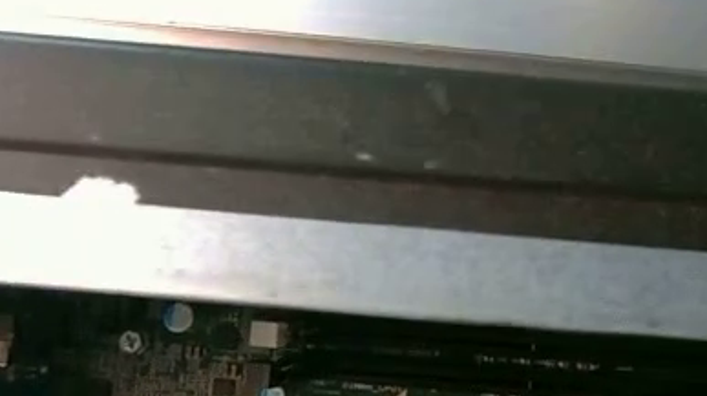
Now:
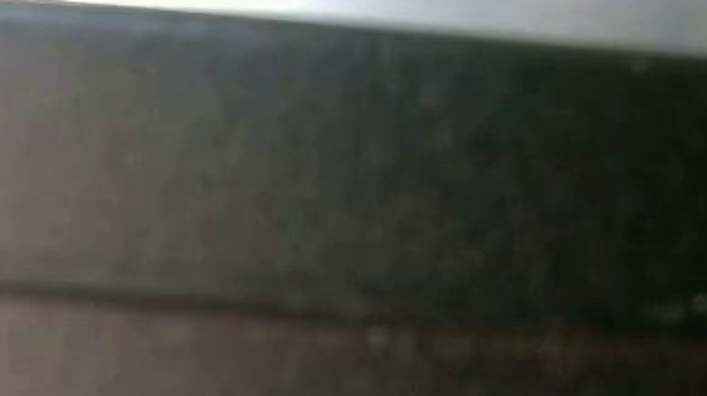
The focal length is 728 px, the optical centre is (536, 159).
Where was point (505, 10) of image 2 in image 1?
[585, 31]
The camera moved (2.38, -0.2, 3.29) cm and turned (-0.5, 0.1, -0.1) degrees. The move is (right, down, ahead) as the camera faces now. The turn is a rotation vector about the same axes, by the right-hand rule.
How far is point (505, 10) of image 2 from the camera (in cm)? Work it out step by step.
Match in image 1: (585, 31)
Lens distortion: small
With the camera's turn undone = (585, 31) rotated by (0.5, -0.1, 0.1) degrees = (584, 25)
Parallax in x = 584 - 505 = 79 px
Pixels from centre = 584 - 536 = 48 px
Depth = (focal length * move right - pixels from centre * move ahead) / parallax = (728 * 2.38 - 48 * 3.29) / 79 = (1732.64 - 157.92) / 79 = 1574.72 / 79 = 19.9 cm
